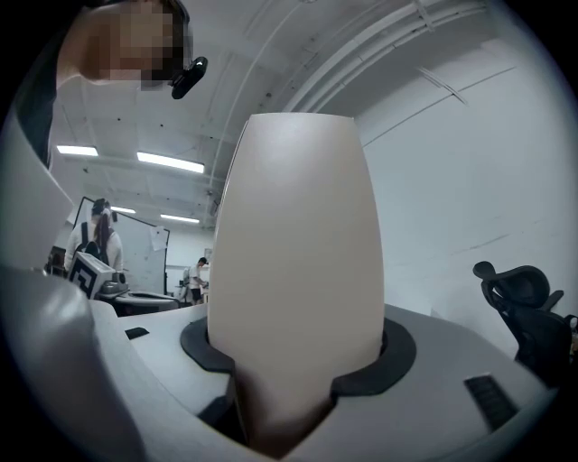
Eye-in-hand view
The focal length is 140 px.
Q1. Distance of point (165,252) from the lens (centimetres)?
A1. 143.7 cm.

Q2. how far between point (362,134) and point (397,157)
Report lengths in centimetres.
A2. 47.0 cm.

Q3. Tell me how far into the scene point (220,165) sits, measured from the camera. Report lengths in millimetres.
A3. 2837 mm.

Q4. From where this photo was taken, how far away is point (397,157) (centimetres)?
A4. 83.6 cm.

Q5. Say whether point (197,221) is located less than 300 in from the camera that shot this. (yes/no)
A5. Yes.

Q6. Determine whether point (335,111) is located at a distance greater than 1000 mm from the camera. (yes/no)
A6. Yes.

